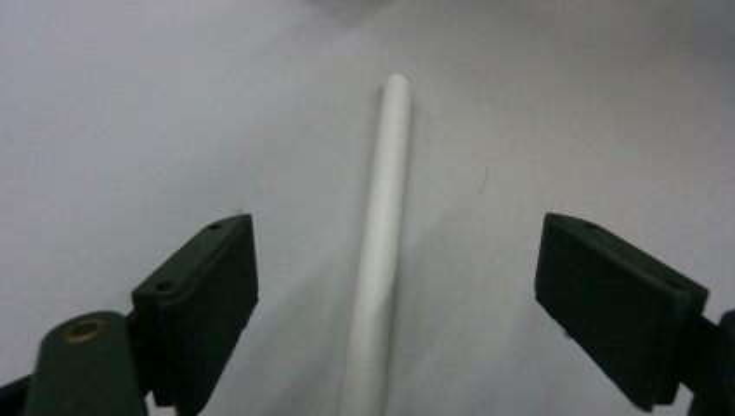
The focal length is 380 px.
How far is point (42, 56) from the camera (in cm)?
16.7
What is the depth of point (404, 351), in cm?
12.0
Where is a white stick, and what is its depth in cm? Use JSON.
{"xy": [366, 368], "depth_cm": 11.3}
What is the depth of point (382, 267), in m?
0.127
